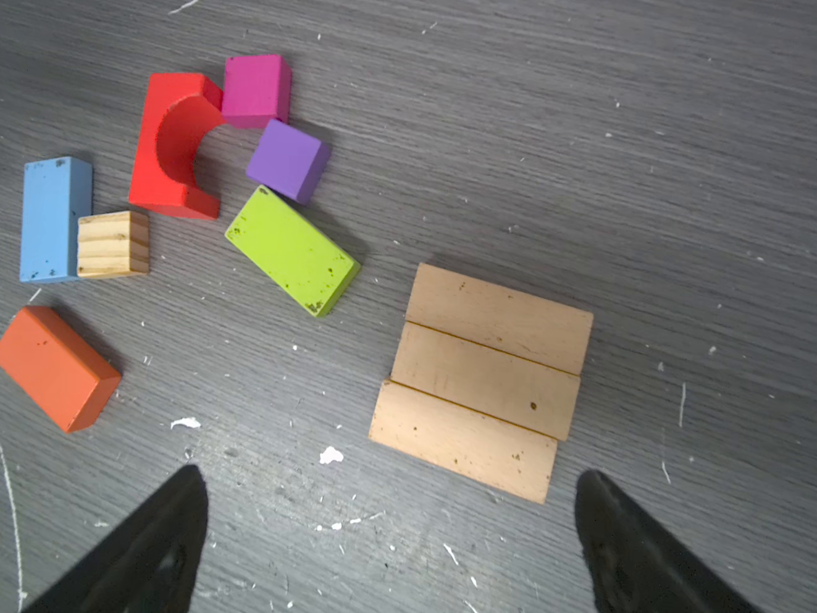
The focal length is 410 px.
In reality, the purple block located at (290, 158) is 1.3 in wide.
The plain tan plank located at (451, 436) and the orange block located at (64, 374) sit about 7.4 in from each other.
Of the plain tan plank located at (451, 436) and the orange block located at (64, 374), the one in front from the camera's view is the plain tan plank.
